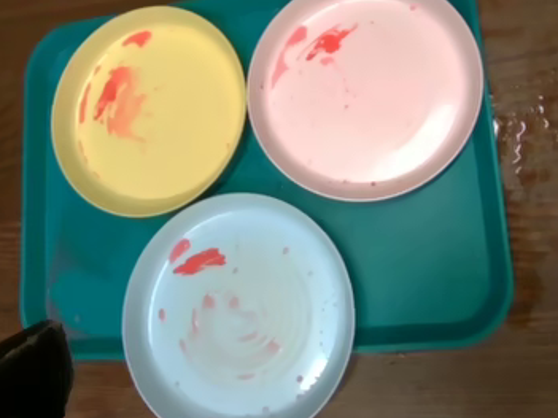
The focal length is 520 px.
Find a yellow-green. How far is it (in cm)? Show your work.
Pixel: (148, 108)
Opposite edges: (148, 7), (148, 216)
Size in pixels = 216 - 7 = 209 px
Physical size ≈ 18.7 cm
Distance from the camera = focal length × physical size / size in pixels = 520 × 18.7 / 209 = 46.5 cm
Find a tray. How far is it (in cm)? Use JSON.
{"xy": [439, 275], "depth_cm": 39.1}
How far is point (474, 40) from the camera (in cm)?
39.4
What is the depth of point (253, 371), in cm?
39.6
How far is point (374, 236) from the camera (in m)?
0.406
